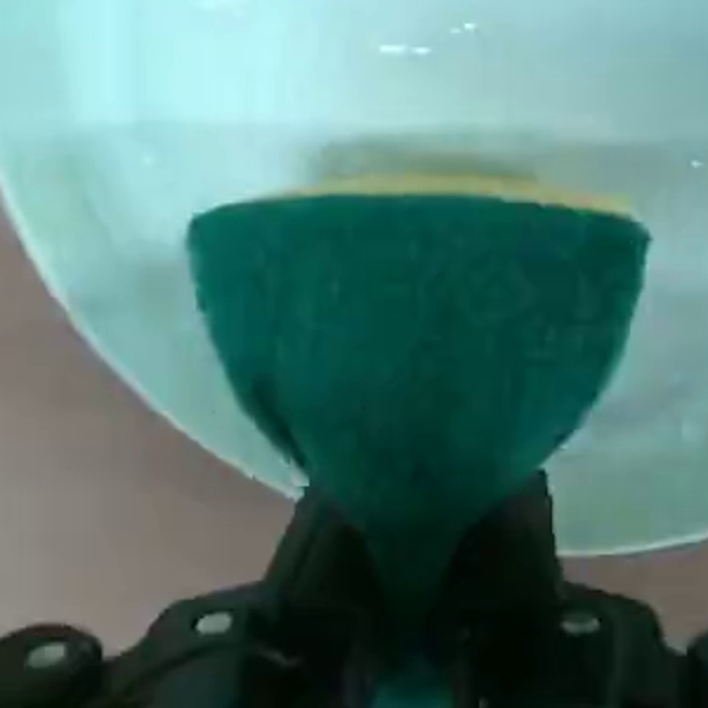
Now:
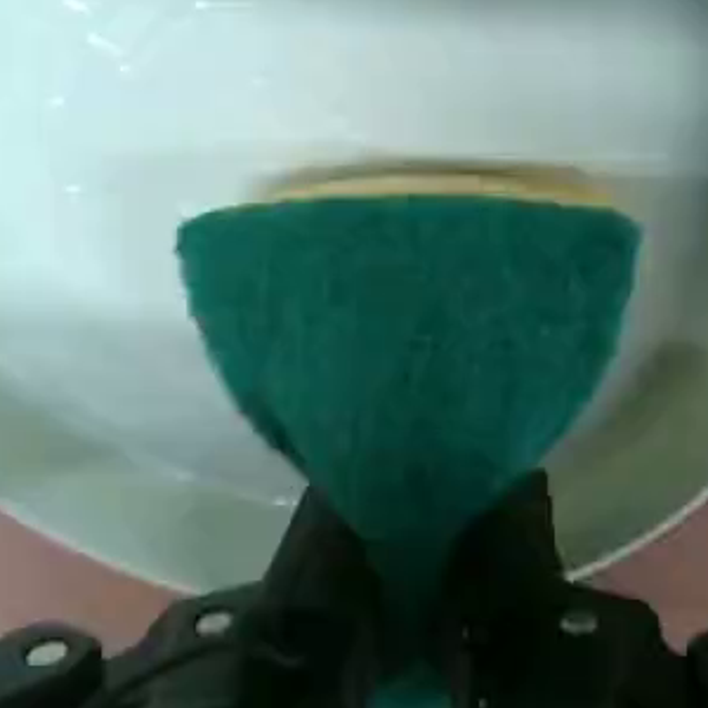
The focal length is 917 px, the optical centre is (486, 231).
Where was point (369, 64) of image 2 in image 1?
[617, 33]
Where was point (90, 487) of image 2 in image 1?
hidden
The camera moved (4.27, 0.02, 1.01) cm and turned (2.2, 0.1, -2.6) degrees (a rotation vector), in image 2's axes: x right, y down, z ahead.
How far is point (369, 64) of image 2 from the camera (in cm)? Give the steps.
Same point in image 1: (617, 33)
Lens distortion: small
Corrected for the turn = (617, 33) rotated by (-2.2, -0.1, 2.6) degrees = (622, 76)
Shift in x = 622 − 369 = 253 px
Pixels from centre = 622 − 486 = 136 px
Depth = (focal length × move right − pixels from centre × move ahead) / shift = (917 × 4.27 − 136 × 1.01) / 253 = (3915.59 − 137.36) / 253 = 3778.23 / 253 = 14.9 cm
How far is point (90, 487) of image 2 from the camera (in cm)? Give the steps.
Same point in image 1: hidden, so can't triangulate
Depth by eye ≈ 18.6 cm
